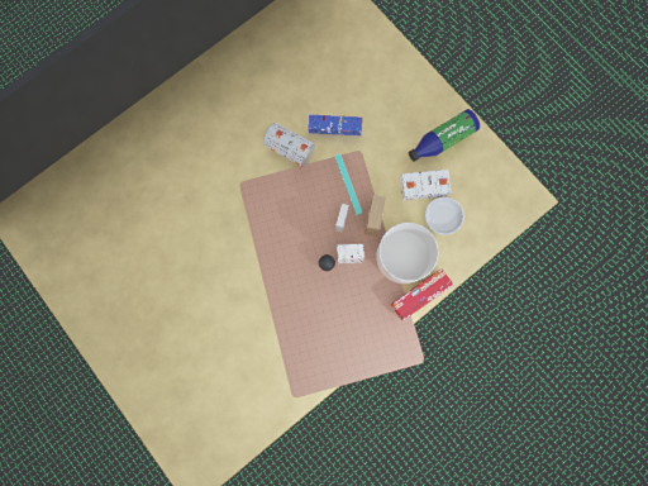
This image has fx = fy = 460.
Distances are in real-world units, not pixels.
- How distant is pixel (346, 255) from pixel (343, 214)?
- About 10.2 centimetres
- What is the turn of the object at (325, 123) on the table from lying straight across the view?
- About 4°
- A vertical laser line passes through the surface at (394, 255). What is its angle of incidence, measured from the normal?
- About 0°
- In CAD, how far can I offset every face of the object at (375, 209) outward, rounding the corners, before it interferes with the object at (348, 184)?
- About 1.6 centimetres
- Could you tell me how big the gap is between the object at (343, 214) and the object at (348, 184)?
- About 1.9 centimetres
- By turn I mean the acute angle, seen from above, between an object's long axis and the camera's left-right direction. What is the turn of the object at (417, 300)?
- About 35°
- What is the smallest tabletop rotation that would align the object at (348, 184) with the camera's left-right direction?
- About 71°
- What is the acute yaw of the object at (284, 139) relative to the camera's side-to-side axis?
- About 30°
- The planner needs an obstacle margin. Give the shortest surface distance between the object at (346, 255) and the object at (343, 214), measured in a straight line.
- About 4.6 centimetres
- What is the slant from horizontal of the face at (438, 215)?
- About 0°
